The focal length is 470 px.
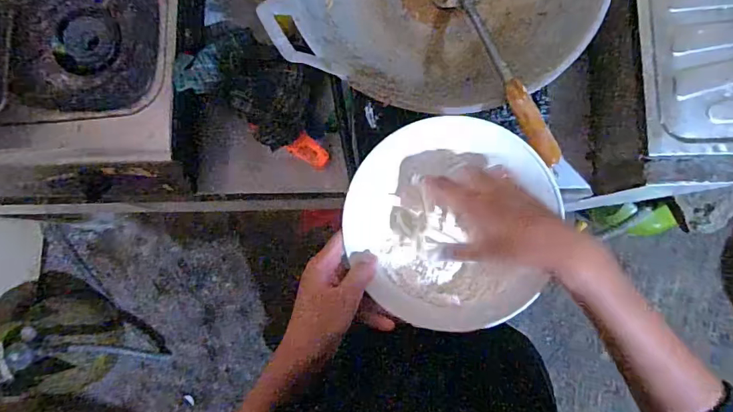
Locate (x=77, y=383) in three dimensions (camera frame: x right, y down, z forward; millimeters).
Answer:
(-756, 464, 1216)

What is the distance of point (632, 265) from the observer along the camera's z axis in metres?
1.289

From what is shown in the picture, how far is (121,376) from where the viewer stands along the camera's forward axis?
129.8 cm

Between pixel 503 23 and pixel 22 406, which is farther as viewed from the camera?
pixel 22 406

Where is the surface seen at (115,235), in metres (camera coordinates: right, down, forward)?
(-0.737, 0.087, 1.367)

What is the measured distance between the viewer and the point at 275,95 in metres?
0.730

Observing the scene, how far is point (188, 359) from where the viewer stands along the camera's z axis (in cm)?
133.0

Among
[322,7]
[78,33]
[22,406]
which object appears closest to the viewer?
[322,7]

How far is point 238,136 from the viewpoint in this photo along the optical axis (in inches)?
29.13

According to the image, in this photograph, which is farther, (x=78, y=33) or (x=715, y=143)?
(x=78, y=33)

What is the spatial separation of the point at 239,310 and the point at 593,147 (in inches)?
40.91

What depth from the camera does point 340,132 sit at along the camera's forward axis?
0.749 meters

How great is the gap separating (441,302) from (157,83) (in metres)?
0.536

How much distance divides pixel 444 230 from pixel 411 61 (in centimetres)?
26.6

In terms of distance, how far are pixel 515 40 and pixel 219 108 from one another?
43.7cm

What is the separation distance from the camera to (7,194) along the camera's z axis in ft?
3.413

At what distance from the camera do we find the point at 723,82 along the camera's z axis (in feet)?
2.012

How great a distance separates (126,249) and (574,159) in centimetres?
122.6

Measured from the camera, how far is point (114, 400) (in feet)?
4.194

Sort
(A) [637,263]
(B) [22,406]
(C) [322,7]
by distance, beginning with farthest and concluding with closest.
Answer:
(A) [637,263]
(B) [22,406]
(C) [322,7]

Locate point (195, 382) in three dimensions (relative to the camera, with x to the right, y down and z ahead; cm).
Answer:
(-48.3, 49.9, 131.7)

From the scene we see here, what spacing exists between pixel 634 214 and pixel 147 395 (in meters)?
1.378

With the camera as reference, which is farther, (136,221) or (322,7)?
(136,221)
